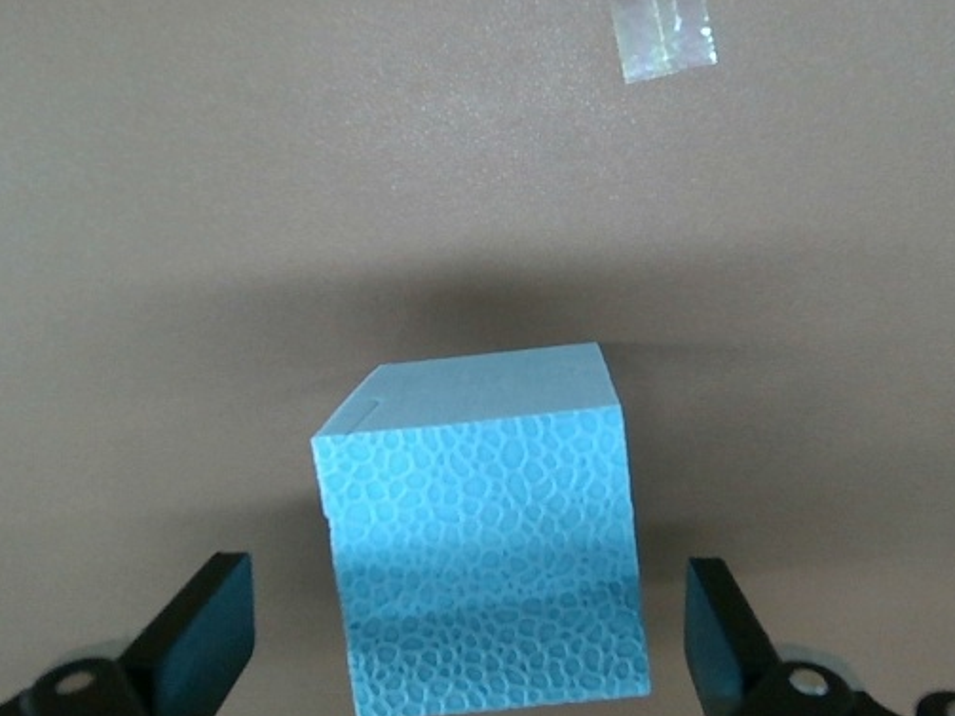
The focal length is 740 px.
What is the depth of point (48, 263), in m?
0.198
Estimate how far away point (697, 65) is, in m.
0.189
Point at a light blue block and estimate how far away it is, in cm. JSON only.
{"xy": [477, 485], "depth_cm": 14.2}
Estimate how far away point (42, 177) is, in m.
0.196
